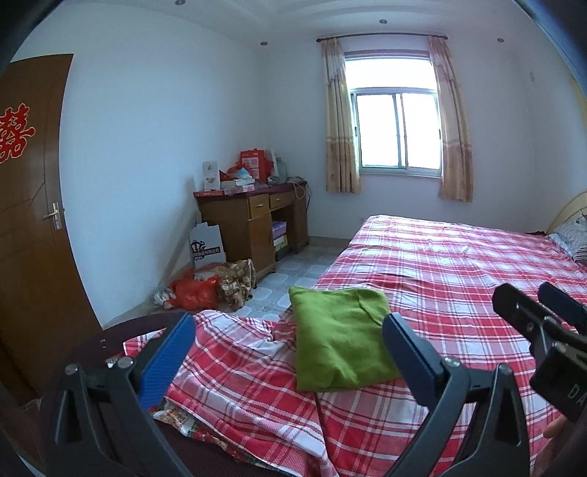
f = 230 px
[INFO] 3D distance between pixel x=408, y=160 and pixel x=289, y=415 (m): 2.4
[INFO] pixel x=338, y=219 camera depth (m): 2.4
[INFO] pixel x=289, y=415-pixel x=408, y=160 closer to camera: pixel x=289, y=415
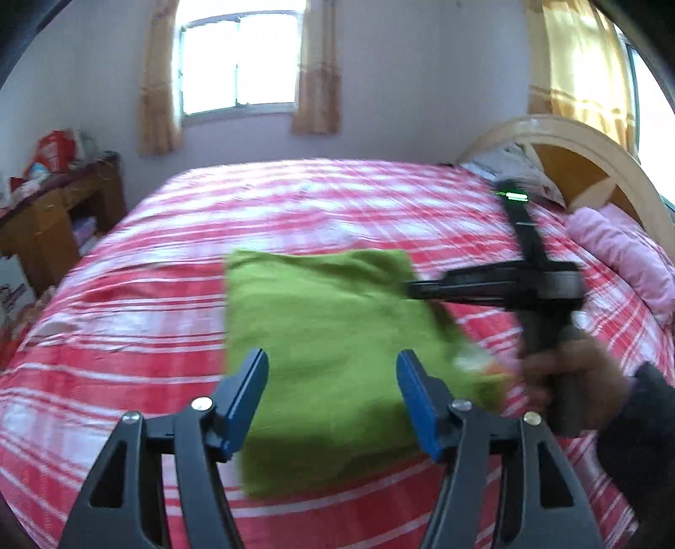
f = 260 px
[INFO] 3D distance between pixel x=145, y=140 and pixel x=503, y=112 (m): 2.7
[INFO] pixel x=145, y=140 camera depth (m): 1.3
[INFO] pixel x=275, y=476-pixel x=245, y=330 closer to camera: pixel x=275, y=476
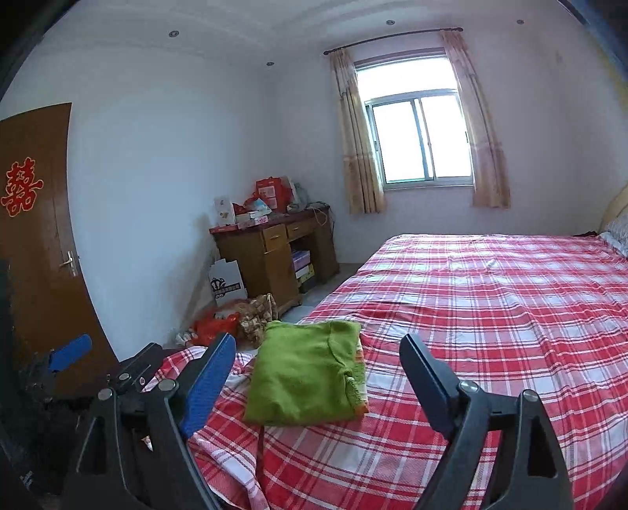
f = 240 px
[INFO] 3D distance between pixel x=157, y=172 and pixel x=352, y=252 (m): 2.0
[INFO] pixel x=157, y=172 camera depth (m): 1.4
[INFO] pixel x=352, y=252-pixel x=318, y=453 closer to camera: pixel x=318, y=453
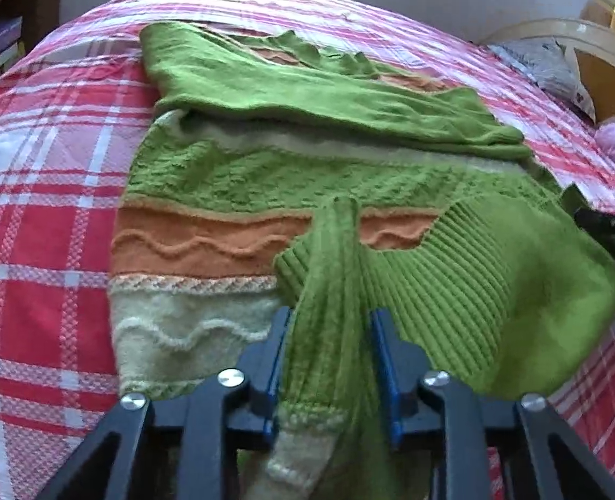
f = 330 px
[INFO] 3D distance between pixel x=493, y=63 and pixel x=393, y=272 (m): 1.3
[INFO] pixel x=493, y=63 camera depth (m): 1.0
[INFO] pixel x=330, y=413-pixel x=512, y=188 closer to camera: pixel x=330, y=413
